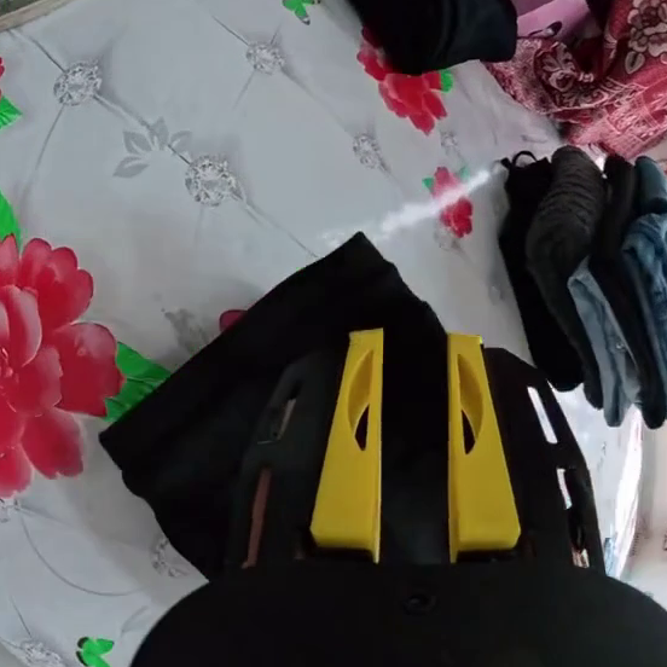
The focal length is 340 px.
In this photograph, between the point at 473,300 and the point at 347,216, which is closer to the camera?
the point at 347,216

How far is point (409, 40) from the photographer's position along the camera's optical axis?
0.289 meters

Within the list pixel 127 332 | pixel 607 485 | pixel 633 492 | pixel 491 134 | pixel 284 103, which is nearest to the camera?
pixel 127 332

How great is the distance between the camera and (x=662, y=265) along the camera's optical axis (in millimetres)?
269

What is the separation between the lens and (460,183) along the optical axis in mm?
401

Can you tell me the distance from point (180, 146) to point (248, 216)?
7.3 centimetres

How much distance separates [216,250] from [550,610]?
0.250 m

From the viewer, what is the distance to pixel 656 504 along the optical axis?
1.669 meters

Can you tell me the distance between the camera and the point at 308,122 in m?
0.274

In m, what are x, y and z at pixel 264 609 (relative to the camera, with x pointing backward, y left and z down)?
(-0.048, 0.015, 0.047)

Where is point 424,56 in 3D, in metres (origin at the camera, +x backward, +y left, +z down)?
(-0.296, -0.080, -0.308)

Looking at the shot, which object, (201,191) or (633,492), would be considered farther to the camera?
(633,492)

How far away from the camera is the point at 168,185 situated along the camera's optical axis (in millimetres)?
213

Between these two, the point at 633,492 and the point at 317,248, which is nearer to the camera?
the point at 317,248

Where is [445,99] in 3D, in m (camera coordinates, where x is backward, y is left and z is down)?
(-0.392, -0.136, -0.327)

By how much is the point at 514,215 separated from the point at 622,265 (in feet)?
0.637

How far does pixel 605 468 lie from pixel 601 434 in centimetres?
17.1

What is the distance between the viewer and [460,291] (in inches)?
15.43

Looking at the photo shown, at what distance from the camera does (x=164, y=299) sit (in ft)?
0.699

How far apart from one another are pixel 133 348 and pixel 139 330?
12 mm

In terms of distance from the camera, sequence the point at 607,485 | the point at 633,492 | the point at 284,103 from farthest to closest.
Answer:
the point at 633,492, the point at 607,485, the point at 284,103

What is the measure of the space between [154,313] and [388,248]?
21.6 centimetres

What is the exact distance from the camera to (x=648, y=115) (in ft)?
2.408
